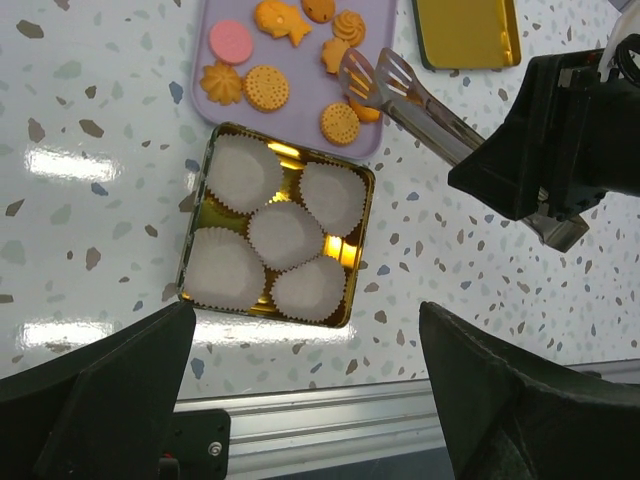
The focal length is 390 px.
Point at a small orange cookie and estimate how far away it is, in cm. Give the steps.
Position in the image: (338, 120)
Edges: (340, 103), (340, 145)
Apparent size = 145 − 103 = 42 px
Real size ≈ 4.8 cm
Distance from the camera = focal length × real size / apparent size = 390 × 4.8 / 42 = 44.6 cm
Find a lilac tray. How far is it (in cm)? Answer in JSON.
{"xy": [294, 124], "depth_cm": 42.8}
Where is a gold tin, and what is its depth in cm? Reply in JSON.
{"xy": [210, 214], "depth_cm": 37.1}
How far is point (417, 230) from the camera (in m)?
0.501
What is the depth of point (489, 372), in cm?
8.6
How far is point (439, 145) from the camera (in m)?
0.319
